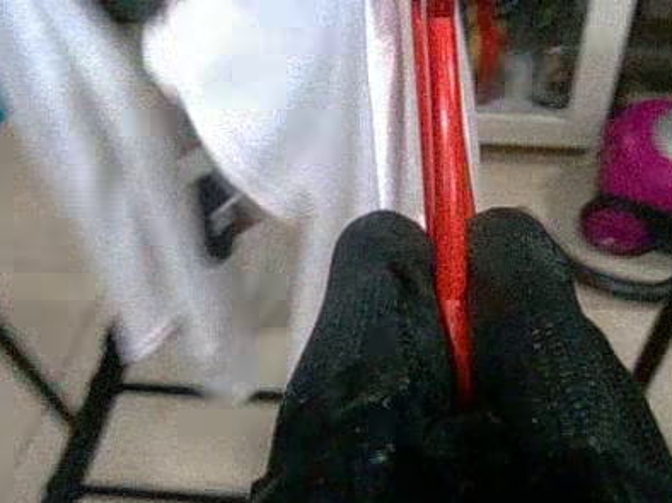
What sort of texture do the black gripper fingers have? They have a rough, ribbed texture with rows of little bumps.
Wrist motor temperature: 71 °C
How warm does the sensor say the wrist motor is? The sensor says the wrist motor is at 71 °C.
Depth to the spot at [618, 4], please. ~36.4 inches
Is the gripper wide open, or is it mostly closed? It is mostly closed, with only a narrow gap between its two fingers.
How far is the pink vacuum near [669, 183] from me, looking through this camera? ~36.8 inches
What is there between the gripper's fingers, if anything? a shiny red pole
